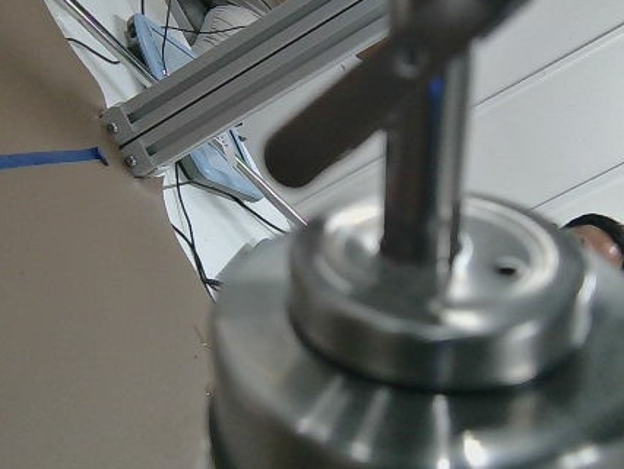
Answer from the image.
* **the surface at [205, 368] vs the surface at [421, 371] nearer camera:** the surface at [421, 371]
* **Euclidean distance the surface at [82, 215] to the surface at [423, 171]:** 41.5 centimeters
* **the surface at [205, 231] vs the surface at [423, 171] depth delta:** 80.6 centimeters
